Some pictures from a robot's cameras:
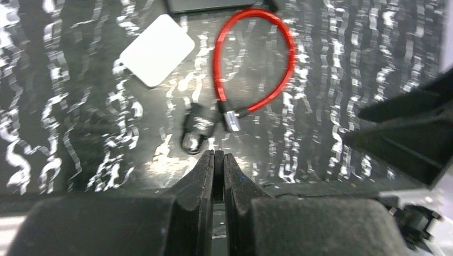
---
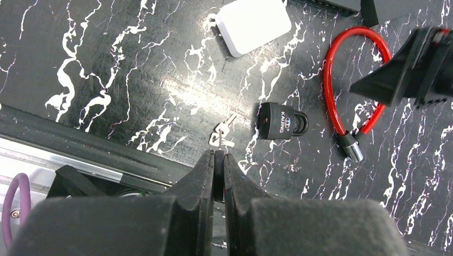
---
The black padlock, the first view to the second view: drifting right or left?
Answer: Right
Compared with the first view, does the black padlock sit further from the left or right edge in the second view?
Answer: Left
